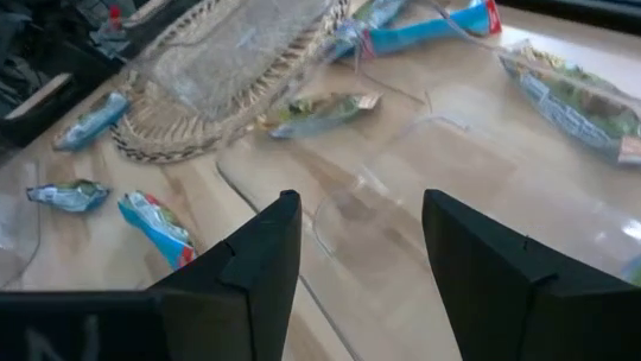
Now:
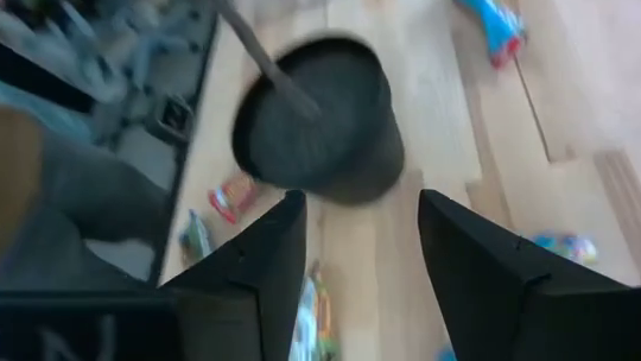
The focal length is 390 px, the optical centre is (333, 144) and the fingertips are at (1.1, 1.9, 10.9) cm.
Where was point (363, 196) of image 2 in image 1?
out of view
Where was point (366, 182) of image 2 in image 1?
out of view
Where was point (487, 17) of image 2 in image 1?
[156, 239]
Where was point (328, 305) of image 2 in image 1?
out of view
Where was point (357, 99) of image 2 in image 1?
out of view
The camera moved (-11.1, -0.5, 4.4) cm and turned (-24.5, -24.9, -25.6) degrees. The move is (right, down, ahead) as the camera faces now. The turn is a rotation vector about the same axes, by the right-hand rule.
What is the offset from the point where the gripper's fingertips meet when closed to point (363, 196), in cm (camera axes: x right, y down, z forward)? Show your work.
Same point in image 1: out of view, so can't triangulate
Depth ≈ 29.8 cm
Right of the camera = (x - centre x) * depth / focal length = (363 - 333) * 29.8 / 390 = 2.3 cm
Down from the camera = (y - centre y) * depth / focal length = (196 - 144) * 29.8 / 390 = 4.0 cm
From the fingertips = (right, down, depth) - fingertips = (2.3, 4.0, 29.8) - (1.1, 1.9, 10.9) = (1.2, 2.1, 18.9) cm
Between the fingers? no
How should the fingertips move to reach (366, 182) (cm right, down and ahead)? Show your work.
Same point in image 1: out of view, so can't triangulate
Depth ≈ 27.6 cm
Right of the camera = (x - centre x) * depth / focal length = (366 - 333) * 27.6 / 390 = 2.3 cm
Down from the camera = (y - centre y) * depth / focal length = (182 - 144) * 27.6 / 390 = 2.7 cm
From the fingertips = (right, down, depth) - fingertips = (2.3, 2.7, 27.6) - (1.1, 1.9, 10.9) = (1.2, 0.8, 16.7) cm
Between the fingers? no
